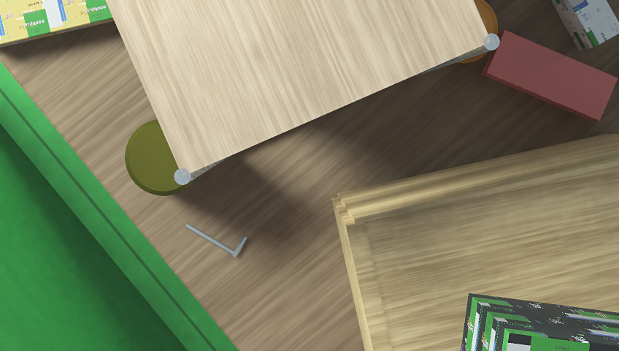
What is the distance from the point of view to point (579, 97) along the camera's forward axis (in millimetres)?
1636

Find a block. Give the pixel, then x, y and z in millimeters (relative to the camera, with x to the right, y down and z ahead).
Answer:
[550,76], at (216, -89, 1635)

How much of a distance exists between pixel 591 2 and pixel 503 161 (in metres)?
0.160

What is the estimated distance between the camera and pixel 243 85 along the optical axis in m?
0.996

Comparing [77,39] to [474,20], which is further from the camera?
[77,39]

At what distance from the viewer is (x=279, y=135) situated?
1.680 meters

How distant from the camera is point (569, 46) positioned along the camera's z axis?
5.512 feet

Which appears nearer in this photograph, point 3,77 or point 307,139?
point 307,139

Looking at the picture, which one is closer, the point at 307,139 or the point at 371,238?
the point at 371,238

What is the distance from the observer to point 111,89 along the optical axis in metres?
1.677

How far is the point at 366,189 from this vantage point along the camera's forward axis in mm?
1628

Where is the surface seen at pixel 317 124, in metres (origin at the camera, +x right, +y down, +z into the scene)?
(0.007, -0.047, 1.680)

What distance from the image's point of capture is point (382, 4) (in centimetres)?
99.6

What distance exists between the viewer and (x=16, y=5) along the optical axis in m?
1.636

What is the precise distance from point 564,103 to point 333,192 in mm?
227

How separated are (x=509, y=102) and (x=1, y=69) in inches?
41.22

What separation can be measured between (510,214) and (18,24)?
575 mm

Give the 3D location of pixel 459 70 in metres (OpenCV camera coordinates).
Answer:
(0.138, -0.097, 1.680)
